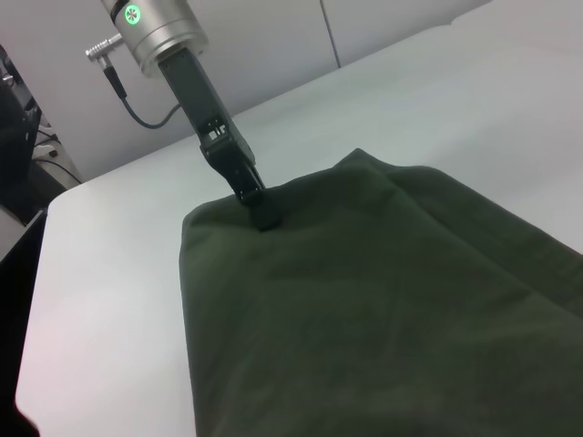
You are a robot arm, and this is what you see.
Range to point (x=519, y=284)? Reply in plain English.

From where the picture was taken, point (x=519, y=284) is about 32.4 centimeters away.

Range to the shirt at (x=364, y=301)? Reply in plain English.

From where the picture was taken, the shirt at (x=364, y=301) is about 35.4 centimeters away.

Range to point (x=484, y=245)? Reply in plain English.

From where the picture was taken, point (x=484, y=245) is about 36.2 centimeters away.

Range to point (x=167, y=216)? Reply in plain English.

From where the picture was taken, point (x=167, y=216) is about 57.5 centimeters away.

